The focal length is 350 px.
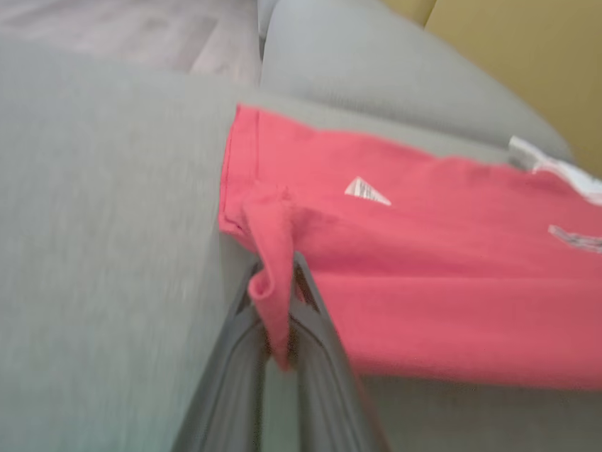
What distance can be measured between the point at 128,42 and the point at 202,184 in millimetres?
1506

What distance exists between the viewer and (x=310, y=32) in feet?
2.389

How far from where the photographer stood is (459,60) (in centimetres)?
86.1

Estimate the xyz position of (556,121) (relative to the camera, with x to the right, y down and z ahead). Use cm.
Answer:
(54.3, -22.2, 76.2)

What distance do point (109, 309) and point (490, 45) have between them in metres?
1.225

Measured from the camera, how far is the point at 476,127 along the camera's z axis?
57.8cm

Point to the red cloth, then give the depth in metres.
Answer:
(276, 296), 0.080 metres

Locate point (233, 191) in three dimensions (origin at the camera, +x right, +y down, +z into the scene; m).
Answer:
(-0.036, -0.018, 0.184)

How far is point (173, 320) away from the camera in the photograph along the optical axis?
5.00 inches

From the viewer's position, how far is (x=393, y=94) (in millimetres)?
556

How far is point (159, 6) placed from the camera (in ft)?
6.220

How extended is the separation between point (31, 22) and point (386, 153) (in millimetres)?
1649

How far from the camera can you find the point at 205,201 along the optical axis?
0.178 m

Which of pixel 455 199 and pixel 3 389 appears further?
pixel 455 199

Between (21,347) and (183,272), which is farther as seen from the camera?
(183,272)

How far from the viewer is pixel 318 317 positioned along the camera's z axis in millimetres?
79

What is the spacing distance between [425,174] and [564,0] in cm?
88.1

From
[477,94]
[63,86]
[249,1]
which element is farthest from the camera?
[249,1]
